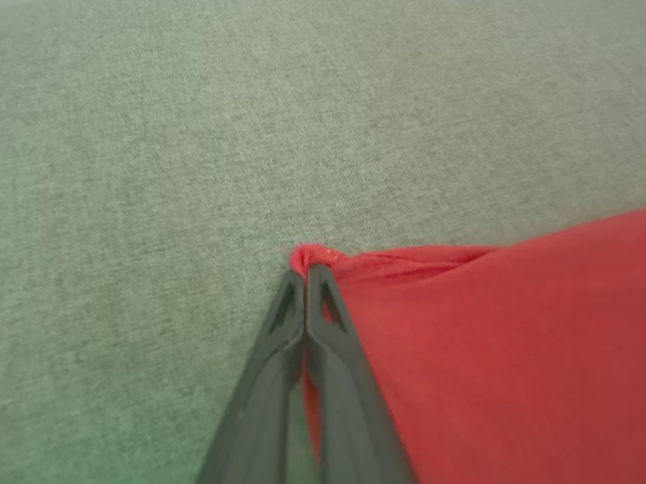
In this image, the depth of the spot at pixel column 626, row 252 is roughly 4.6 inches.
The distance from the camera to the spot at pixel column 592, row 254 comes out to 4.5 inches.
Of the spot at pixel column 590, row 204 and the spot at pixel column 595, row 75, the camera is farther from the spot at pixel column 595, row 75.
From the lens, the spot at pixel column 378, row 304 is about 3.9 inches away.
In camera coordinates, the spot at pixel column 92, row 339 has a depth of 3.3 inches.
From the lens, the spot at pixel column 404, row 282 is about 4.1 inches away.
